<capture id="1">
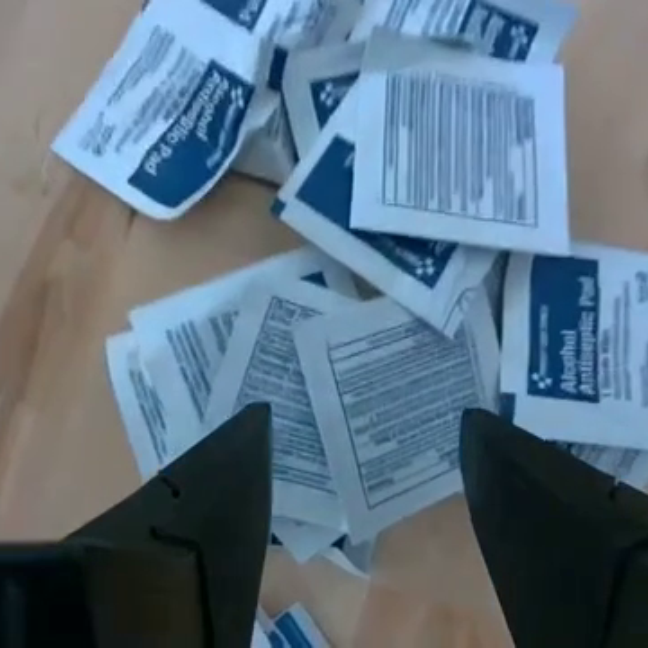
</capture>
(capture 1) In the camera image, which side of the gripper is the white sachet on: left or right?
Right
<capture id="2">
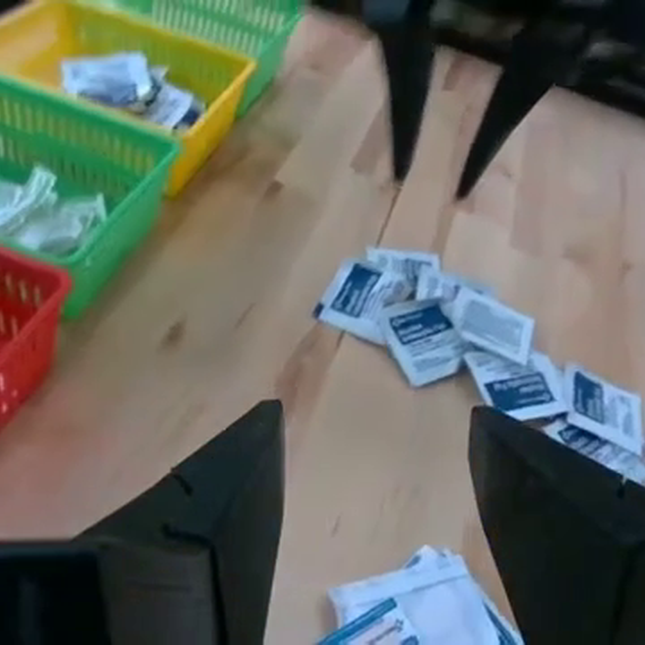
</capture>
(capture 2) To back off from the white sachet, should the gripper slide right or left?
Left
